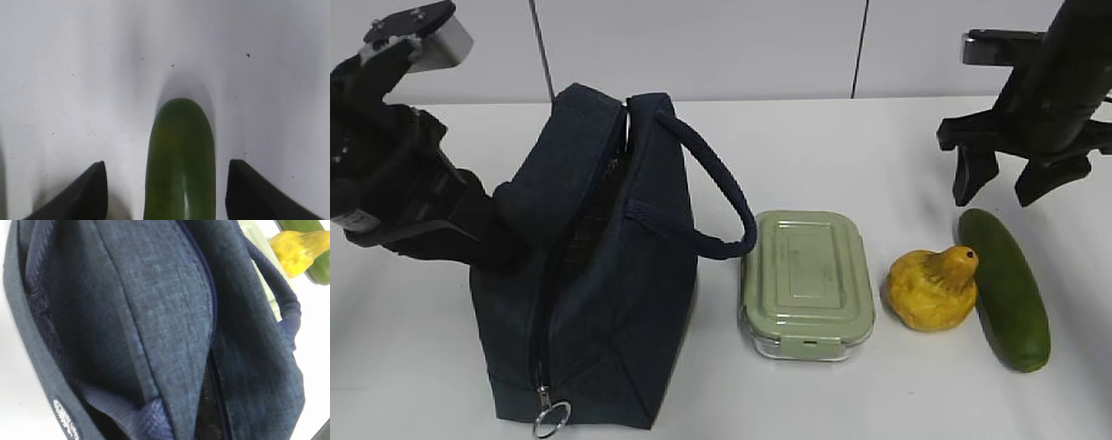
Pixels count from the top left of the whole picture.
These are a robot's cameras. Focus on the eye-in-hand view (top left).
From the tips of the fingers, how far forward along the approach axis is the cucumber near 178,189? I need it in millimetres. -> 23 millimetres.
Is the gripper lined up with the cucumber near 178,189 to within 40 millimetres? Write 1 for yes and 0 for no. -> 1
